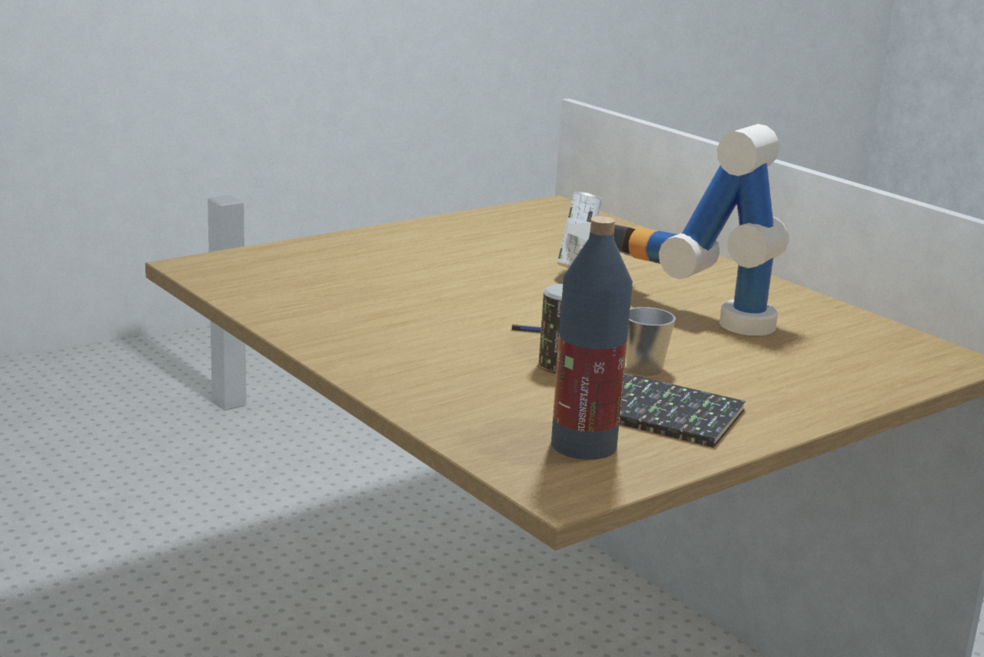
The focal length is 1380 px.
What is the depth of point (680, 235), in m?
2.241
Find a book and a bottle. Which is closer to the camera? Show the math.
Book: pixel (677, 411), depth ≈ 191.2 cm
Bottle: pixel (592, 348), depth ≈ 173.0 cm
Compare the depths: 173.0 < 191.2
Closer: bottle
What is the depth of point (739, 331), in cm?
223.5
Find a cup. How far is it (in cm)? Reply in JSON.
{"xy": [648, 340], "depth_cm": 203.2}
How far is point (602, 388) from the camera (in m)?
1.751
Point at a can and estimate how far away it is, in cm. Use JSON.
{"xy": [577, 215], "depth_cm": 241.6}
